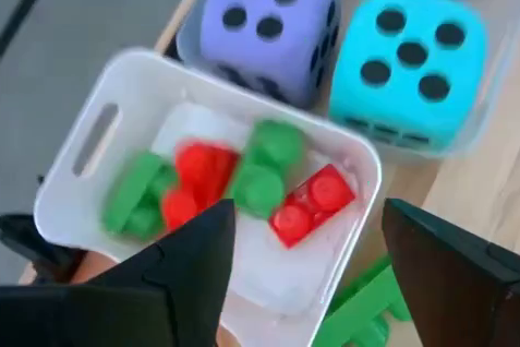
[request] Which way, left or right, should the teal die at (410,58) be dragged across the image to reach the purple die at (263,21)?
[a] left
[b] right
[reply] a
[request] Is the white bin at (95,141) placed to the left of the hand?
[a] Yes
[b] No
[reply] a
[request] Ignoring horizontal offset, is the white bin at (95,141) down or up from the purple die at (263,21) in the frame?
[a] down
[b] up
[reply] a
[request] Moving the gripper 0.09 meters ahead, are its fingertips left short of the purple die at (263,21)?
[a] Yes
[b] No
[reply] a
